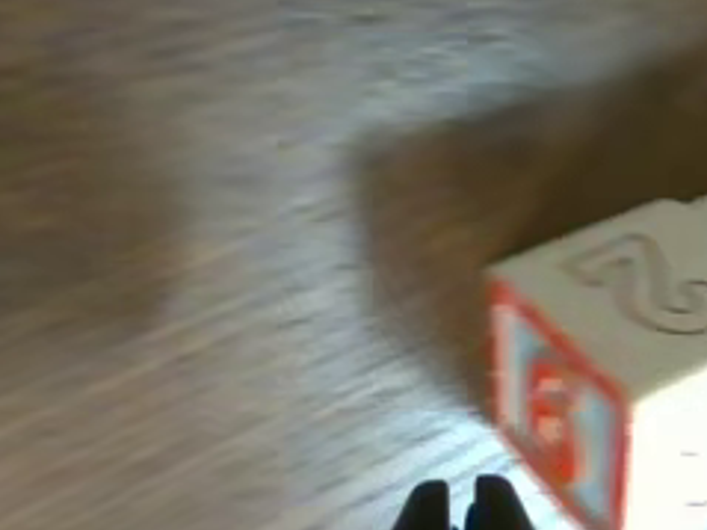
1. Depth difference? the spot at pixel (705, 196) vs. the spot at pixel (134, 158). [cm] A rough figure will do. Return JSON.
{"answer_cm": 4}
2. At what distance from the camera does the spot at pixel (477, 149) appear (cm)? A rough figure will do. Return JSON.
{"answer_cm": 11}
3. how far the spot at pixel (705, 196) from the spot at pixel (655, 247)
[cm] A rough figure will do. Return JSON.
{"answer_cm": 2}
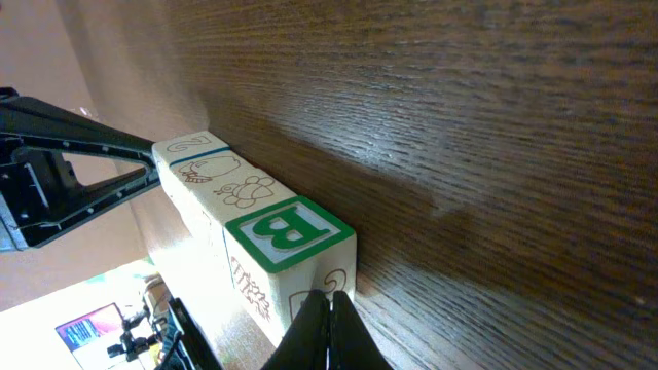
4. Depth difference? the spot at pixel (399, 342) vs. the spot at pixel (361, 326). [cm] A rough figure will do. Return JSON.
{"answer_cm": 3}
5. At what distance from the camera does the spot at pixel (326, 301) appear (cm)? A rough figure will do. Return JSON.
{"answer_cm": 9}
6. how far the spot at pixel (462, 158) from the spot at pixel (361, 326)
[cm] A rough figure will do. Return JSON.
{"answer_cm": 4}
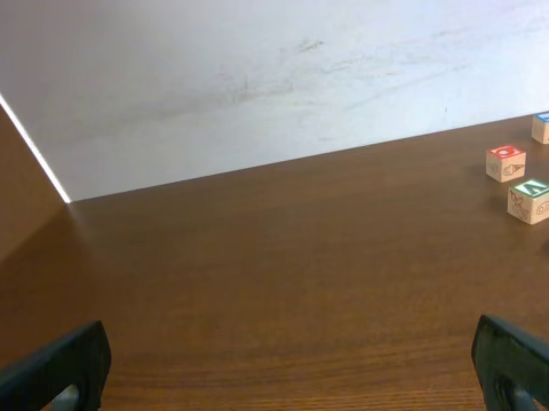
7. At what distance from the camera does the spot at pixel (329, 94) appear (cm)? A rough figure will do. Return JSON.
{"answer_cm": 58}
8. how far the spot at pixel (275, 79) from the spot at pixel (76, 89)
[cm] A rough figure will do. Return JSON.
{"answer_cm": 34}
